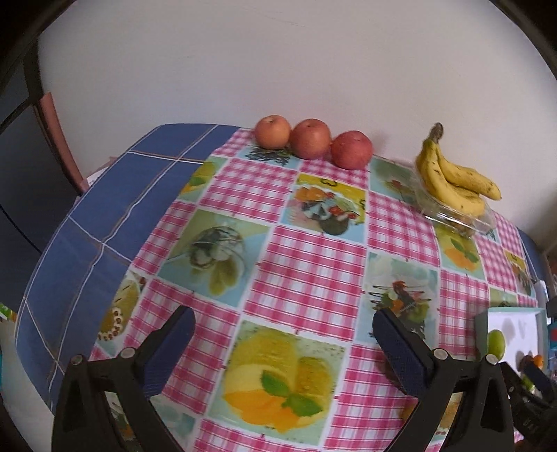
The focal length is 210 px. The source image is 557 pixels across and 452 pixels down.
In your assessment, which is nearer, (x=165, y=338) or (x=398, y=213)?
(x=165, y=338)

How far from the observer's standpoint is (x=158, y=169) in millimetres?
354

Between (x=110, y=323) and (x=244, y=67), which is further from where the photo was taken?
(x=244, y=67)

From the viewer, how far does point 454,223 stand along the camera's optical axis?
0.279 meters

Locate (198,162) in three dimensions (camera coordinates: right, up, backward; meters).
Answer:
(-0.158, 0.156, -0.363)

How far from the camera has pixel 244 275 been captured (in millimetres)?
243

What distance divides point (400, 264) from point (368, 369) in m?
0.141

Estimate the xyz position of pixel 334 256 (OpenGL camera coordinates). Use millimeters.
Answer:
(65, -15, -258)

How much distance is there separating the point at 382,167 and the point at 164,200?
41.0cm

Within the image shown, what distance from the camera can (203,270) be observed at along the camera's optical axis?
0.243 metres

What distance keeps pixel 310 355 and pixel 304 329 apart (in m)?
0.029

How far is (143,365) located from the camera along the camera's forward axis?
0.183 ft

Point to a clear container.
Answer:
(456,217)

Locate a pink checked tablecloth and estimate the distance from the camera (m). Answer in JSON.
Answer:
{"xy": [313, 278], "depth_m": 0.243}

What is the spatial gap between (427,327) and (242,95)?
1.779ft

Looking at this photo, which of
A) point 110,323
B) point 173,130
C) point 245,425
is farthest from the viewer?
point 173,130

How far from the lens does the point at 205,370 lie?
0.180 meters

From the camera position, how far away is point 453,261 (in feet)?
0.831

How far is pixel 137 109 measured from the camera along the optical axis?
0.445m

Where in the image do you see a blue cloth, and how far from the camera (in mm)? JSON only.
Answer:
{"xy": [104, 216], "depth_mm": 286}
